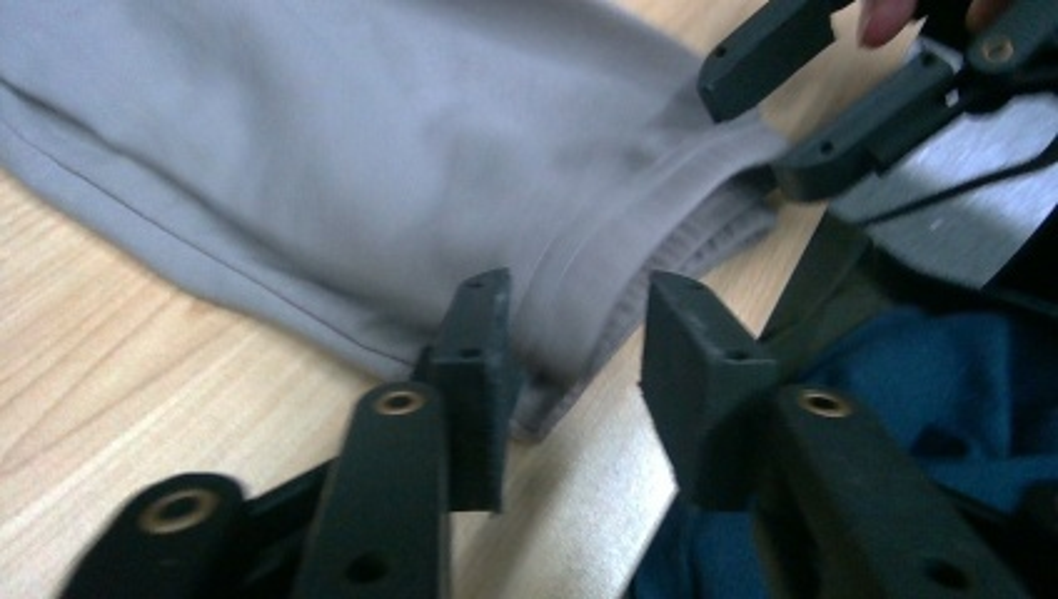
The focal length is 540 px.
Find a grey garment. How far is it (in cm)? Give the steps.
Position in the image: (328, 153)
Endpoints: (78, 218), (769, 218)
Span in the image = 769 − 78 = 691 px
True span ≈ 20.1 cm
Depth = focal length × true span ÷ span in the image = 540 × 20.1 ÷ 691 = 15.7 cm
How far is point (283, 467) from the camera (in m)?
0.13
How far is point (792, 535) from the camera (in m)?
0.07
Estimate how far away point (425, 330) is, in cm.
13.4
